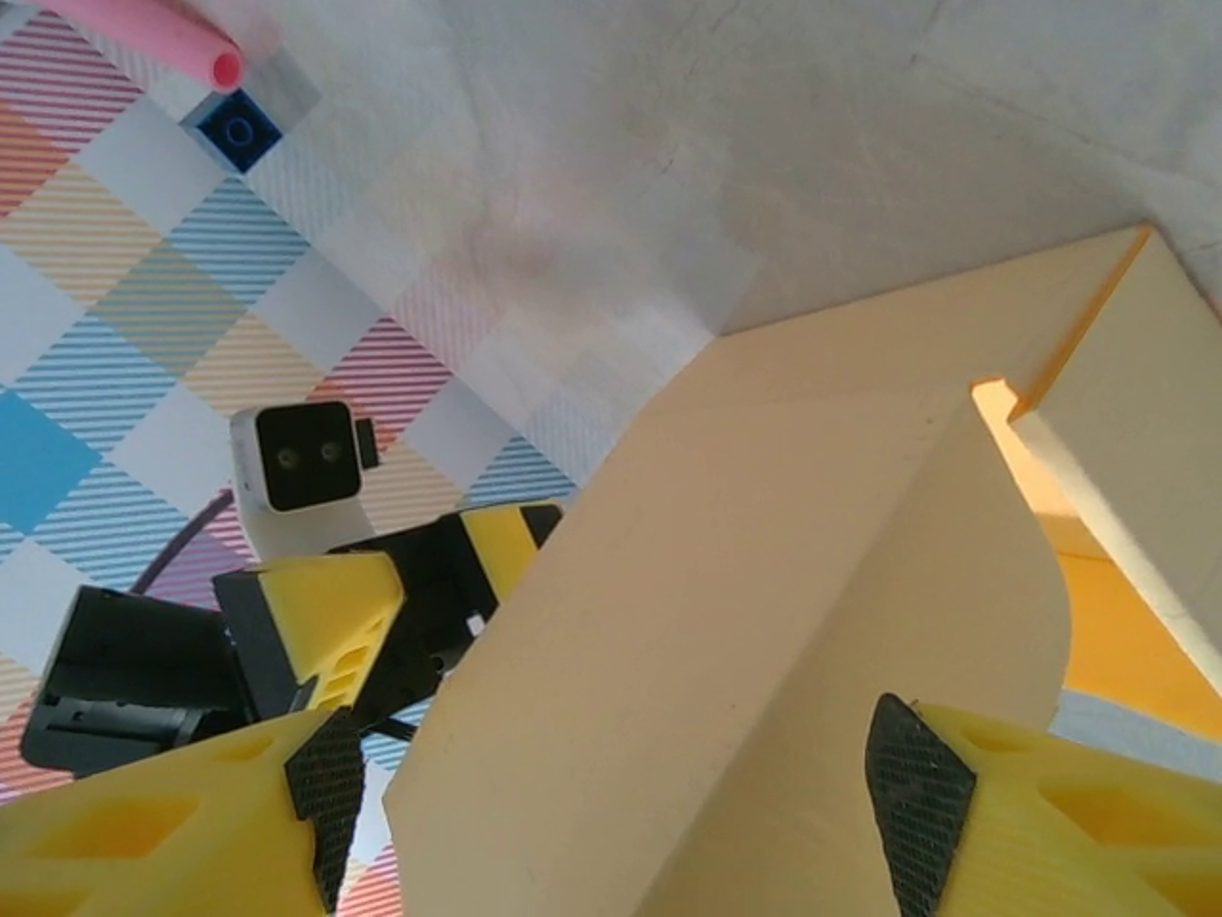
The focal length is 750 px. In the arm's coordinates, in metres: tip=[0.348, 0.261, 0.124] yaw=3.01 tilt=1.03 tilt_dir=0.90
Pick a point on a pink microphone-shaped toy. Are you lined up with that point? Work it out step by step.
Pink microphone-shaped toy: pixel (188, 39)
Going straight down, the gripper lands at: (1074, 150)
Error right in the image ≈ -0.330 m
Error up in the image ≈ -0.165 m (measured in the arm's xy plane; from this camera angle, the point appears above the landing spot)
Image right, in the arm's axes = (cos(yaw), sin(yaw)) = (cos(3.01), sin(3.01)) = (-0.991, 0.131)
Image up, in the arm's axes = (-sin(yaw), cos(yaw)) = (-0.131, -0.991)
Move = error right × image right + error up × image up = -0.330 × (-0.991, 0.131) + (-0.165) × (-0.131, -0.991) = (0.349, 0.120) m
New position = tip + move = (0.348, 0.261) + (0.349, 0.120) = (0.697, 0.381) m
Distance to move = √(0.349² + 0.120²) = 0.369 m
Lined up (within 0.02 m)? 0.369 ≥ 0.02, so no
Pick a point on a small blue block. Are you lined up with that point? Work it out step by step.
Small blue block: pixel (235, 125)
Going straight down, the gripper lands at: (1074, 150)
Error right in the image ≈ -0.345 m
Error up in the image ≈ -0.230 m (measured in the arm's xy plane; from this camera angle, the point appears above the landing spot)
Image right, in the arm's axes = (cos(yaw), sin(yaw)) = (cos(3.01), sin(3.01)) = (-0.991, 0.131)
Image up, in the arm's axes = (-sin(yaw), cos(yaw)) = (-0.131, -0.991)
Move = error right × image right + error up × image up = -0.345 × (-0.991, 0.131) + (-0.230) × (-0.131, -0.991) = (0.372, 0.183) m
New position = tip + move = (0.348, 0.261) + (0.372, 0.183) = (0.720, 0.444) m
Distance to move = √(0.372² + 0.183²) = 0.415 m
Lined up (within 0.02 m)? 0.415 ≥ 0.02, so no
